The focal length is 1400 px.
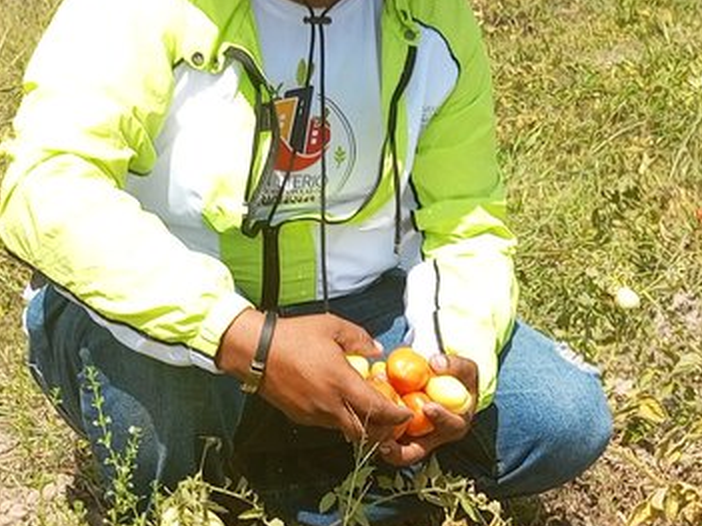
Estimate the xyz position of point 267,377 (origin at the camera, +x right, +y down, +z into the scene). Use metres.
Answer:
(-0.11, 0.16, 1.93)

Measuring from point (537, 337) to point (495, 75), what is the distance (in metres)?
2.14

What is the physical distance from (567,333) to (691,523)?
721 mm

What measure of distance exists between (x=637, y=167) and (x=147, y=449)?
2034 millimetres

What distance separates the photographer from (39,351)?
237cm

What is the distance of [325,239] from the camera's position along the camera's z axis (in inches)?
90.9

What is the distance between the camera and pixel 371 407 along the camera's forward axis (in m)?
1.94

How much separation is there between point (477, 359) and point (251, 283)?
39cm

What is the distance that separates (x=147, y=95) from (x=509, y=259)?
2.33ft

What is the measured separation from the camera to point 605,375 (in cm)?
298

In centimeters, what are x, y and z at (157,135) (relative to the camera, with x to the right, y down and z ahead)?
(-29, -19, 211)

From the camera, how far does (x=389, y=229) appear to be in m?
2.40

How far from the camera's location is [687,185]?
3.70 meters

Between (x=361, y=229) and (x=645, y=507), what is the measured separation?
682mm

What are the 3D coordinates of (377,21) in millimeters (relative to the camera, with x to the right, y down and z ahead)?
(45, -398, 2284)

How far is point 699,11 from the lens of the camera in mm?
5035

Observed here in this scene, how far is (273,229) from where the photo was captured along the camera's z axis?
2.23 metres

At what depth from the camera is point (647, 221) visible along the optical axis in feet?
11.2
